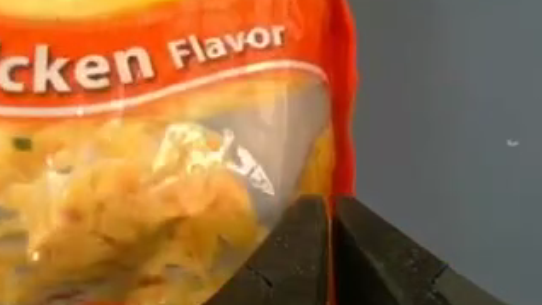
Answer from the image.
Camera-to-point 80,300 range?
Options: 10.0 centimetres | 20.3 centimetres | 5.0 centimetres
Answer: 10.0 centimetres
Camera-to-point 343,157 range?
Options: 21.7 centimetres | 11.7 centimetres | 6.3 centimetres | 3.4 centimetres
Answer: 11.7 centimetres
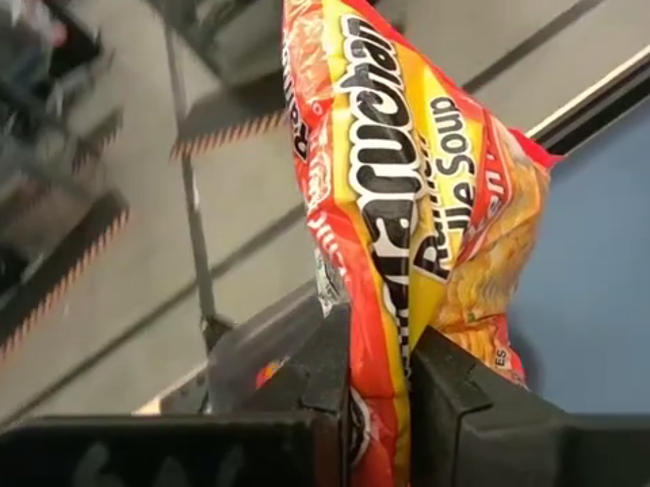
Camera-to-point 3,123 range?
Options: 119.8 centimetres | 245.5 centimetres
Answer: 245.5 centimetres
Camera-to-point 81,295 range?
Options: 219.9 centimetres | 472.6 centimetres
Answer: 219.9 centimetres
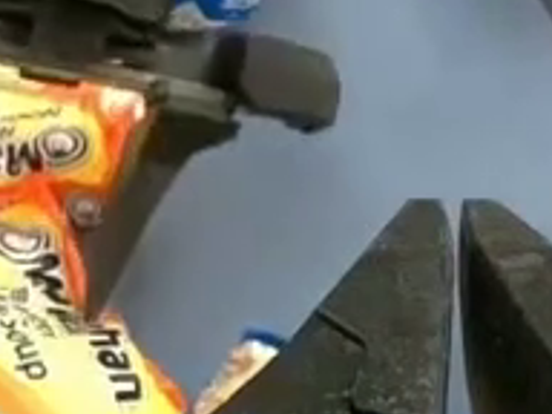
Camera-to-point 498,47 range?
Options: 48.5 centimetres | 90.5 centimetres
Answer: 48.5 centimetres
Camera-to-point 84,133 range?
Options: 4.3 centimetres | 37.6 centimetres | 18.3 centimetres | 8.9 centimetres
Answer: 37.6 centimetres
